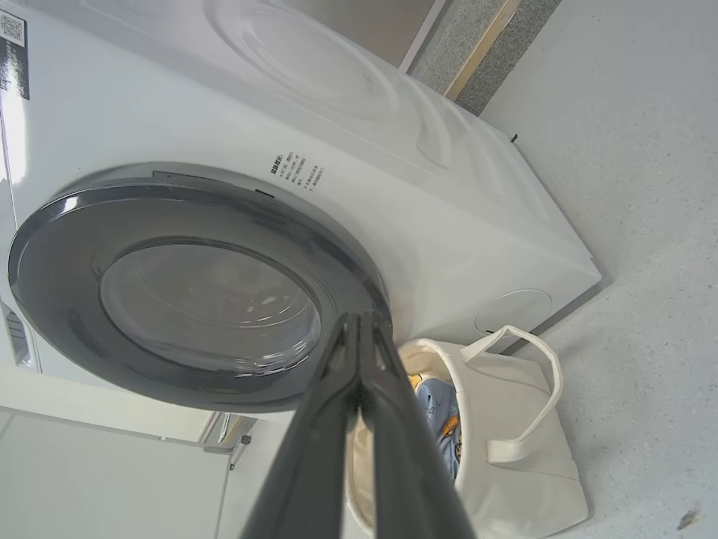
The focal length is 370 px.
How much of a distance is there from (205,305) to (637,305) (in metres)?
0.609

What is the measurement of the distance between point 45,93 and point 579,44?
901 millimetres

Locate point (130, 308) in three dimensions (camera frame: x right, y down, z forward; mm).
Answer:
(-338, 58, 541)

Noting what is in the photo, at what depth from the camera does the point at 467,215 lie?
1.364ft

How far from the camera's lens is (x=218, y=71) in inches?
13.04

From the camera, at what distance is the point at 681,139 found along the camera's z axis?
0.492 meters

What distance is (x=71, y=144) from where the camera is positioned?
1.115 ft

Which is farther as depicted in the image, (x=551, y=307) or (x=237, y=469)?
(x=237, y=469)

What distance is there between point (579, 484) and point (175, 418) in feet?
7.550

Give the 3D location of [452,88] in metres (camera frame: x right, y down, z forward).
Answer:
(0.235, -0.458, 0.924)

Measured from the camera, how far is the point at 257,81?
36.1 centimetres

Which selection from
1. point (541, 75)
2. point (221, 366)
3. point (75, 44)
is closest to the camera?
point (75, 44)

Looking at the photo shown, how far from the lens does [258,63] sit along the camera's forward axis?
390 mm

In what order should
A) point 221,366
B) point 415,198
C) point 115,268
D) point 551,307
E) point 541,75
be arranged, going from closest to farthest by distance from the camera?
point 415,198, point 115,268, point 551,307, point 221,366, point 541,75

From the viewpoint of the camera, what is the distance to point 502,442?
1.242 ft

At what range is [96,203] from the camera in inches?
13.36

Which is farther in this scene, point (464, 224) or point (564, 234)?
point (564, 234)

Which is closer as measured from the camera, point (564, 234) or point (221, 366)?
point (564, 234)

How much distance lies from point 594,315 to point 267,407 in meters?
0.548

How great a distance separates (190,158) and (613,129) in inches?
25.58

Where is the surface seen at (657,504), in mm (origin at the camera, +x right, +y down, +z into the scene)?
(327, 258, 387)

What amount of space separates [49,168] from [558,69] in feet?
2.971

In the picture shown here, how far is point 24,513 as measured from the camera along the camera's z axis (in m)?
1.542
